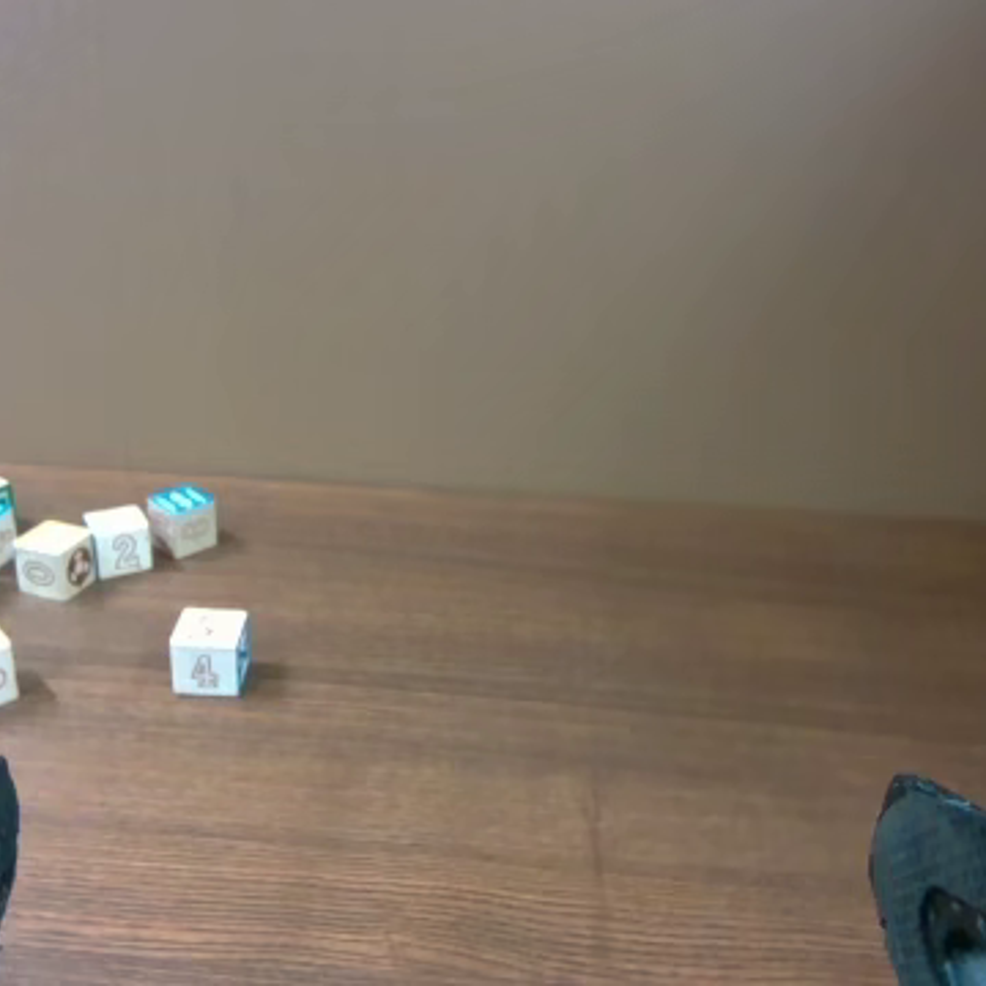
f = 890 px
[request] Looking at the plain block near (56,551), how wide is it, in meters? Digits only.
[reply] 0.040
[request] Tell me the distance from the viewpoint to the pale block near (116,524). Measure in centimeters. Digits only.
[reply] 49.6
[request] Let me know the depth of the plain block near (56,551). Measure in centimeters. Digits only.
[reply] 46.6
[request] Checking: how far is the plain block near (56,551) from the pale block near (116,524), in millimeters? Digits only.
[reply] 39
